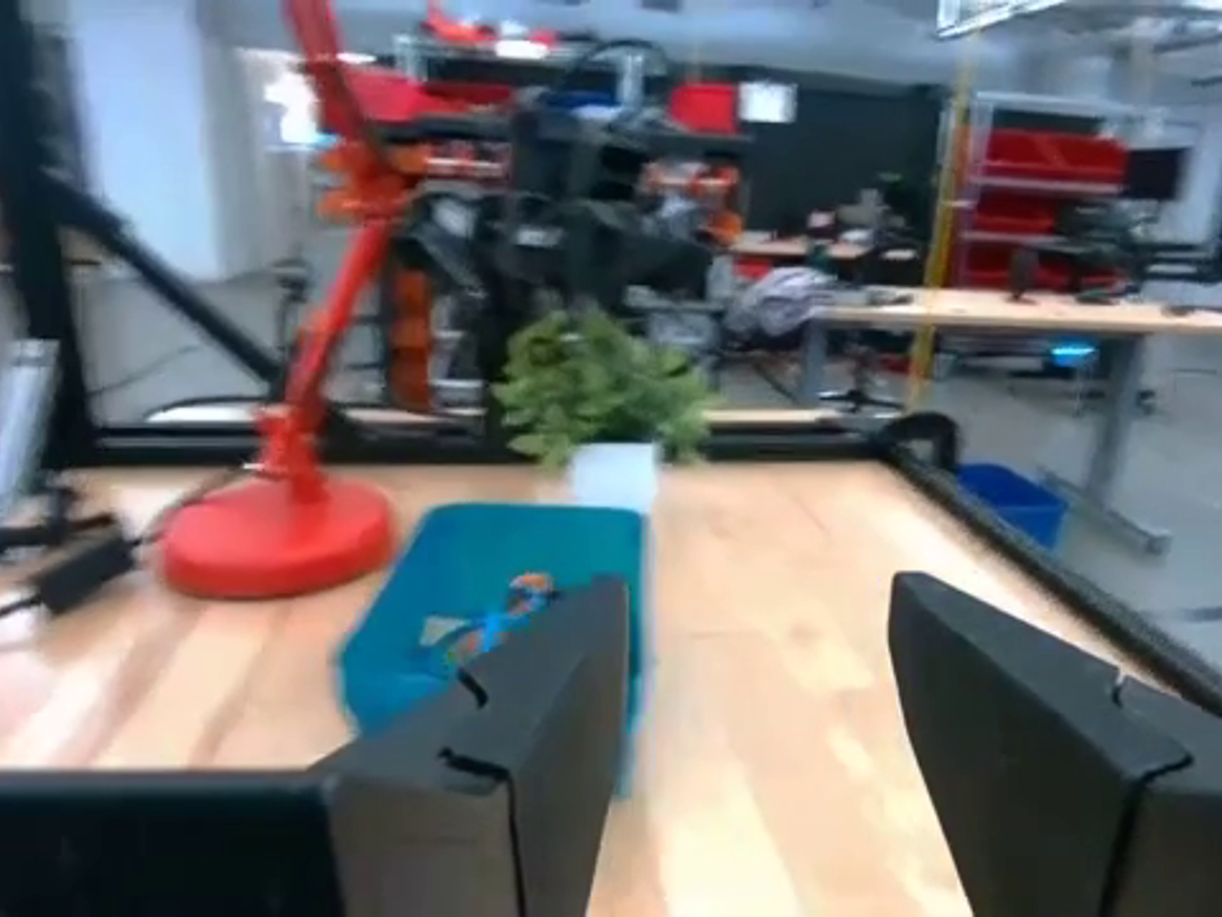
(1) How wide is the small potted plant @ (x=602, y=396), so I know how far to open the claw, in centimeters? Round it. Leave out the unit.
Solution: 11
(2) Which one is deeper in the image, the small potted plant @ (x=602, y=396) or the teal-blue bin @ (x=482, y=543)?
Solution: small potted plant
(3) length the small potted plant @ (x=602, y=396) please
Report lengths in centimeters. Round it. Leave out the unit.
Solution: 16
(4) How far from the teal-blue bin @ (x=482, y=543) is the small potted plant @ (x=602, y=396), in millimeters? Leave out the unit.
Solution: 143
